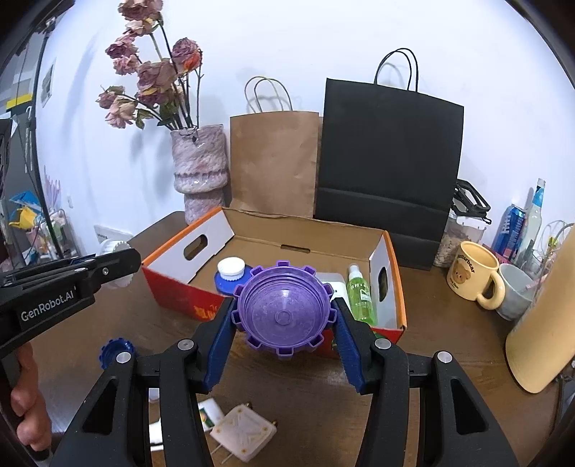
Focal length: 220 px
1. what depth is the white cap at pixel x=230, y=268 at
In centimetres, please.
31 cm
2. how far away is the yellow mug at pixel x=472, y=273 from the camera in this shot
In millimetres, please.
272 mm
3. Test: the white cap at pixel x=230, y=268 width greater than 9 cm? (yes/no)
No
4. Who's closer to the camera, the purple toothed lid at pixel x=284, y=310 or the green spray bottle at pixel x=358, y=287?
The purple toothed lid
